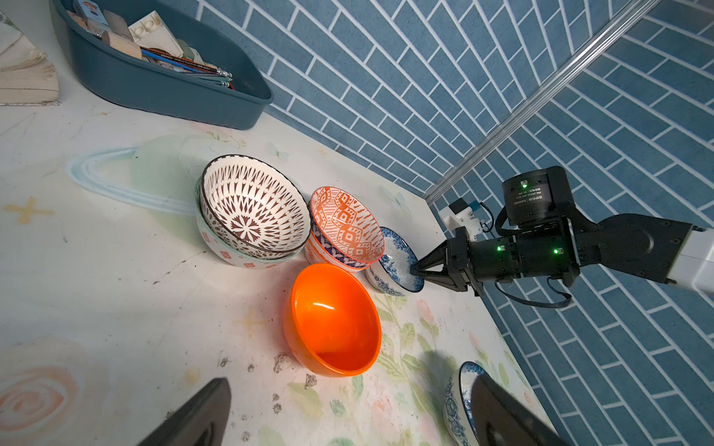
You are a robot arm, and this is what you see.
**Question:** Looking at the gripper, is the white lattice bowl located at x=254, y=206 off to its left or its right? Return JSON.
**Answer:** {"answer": "left"}

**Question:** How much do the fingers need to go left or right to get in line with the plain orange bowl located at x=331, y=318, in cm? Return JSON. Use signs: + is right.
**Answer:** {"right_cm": -2}

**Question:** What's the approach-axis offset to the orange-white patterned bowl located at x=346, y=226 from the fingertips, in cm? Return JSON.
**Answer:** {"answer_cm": 28}

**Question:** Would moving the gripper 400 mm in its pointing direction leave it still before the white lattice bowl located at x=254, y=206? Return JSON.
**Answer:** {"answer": false}

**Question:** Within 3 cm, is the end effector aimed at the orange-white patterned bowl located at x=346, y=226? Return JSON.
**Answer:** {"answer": false}

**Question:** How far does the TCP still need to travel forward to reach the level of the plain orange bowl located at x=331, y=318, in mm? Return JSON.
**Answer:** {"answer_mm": 162}

